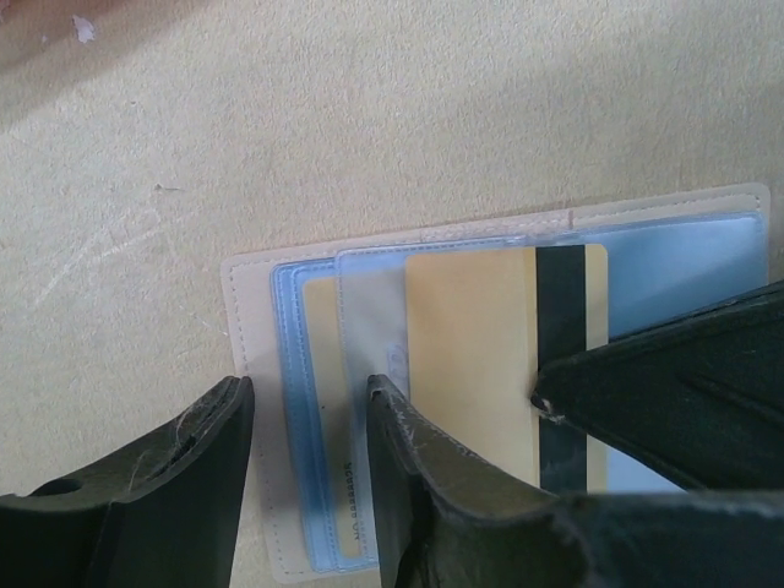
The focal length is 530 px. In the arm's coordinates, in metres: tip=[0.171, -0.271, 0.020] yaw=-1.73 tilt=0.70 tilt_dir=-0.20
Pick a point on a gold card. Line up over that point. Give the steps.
Gold card: at (471, 355)
Where the gripper would land: (307, 379)
Gap right in the picture ≈ 0.047 m
Gap up in the picture ≈ 0.008 m
Picture right, in the arm's axes = (cos(yaw), sin(yaw)) = (cos(-1.73), sin(-1.73)) = (-0.159, -0.987)
Picture up, in the arm's axes = (-sin(yaw), cos(yaw)) = (0.987, -0.159)
Move = gap right × picture right + gap up × picture up = 0.047 × (-0.159, -0.987) + 0.008 × (0.987, -0.159) = (0.000, -0.048) m
New position = tip + move = (0.171, -0.271) + (0.000, -0.048) = (0.171, -0.319) m
Length of the move = √(0.000² + (-0.048)²) = 0.048 m
Lined up before the move (within 0.02 m)? 0.048 ≥ 0.02, so no
